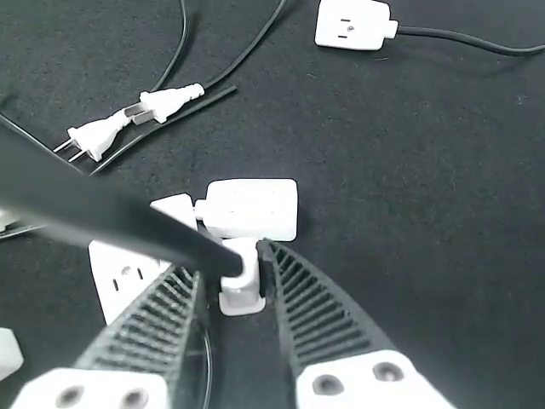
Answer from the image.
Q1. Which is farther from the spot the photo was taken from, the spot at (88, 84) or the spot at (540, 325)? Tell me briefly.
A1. The spot at (88, 84) is deeper.

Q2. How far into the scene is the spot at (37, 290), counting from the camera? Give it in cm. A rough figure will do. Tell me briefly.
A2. I'd say 20 cm.

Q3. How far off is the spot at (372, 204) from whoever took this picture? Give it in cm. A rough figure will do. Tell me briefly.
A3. 23 cm from the camera.

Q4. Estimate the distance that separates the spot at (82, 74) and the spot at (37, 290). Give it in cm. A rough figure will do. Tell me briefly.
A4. Estimated: 15 cm.

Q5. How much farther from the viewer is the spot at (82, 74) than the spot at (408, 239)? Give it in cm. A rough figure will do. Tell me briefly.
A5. Roughly 5 cm.

